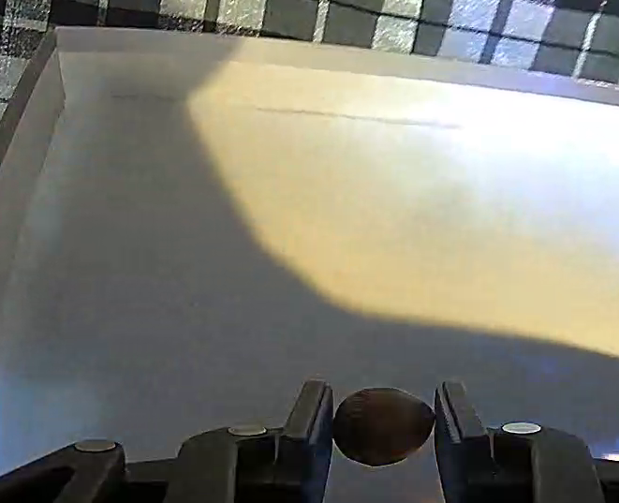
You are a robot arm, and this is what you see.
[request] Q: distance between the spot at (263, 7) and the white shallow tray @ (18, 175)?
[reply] ~11.1cm
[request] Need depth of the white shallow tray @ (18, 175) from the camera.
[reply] ~20.7cm
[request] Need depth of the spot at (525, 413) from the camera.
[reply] ~19.8cm
